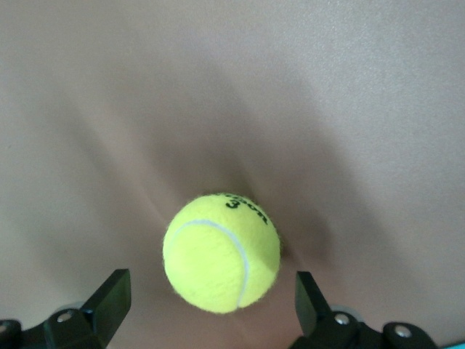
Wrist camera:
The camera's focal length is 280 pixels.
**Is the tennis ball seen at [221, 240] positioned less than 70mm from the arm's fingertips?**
Yes

